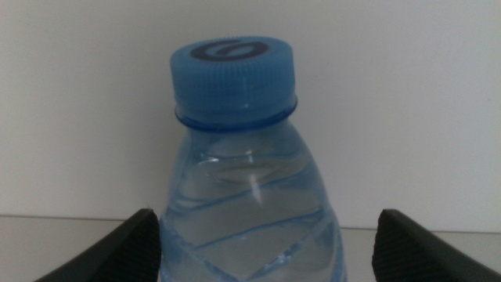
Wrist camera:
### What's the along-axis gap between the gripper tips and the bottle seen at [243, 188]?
The bottle seen at [243, 188]: 5 in.

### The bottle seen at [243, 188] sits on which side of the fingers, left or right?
Easy: left.

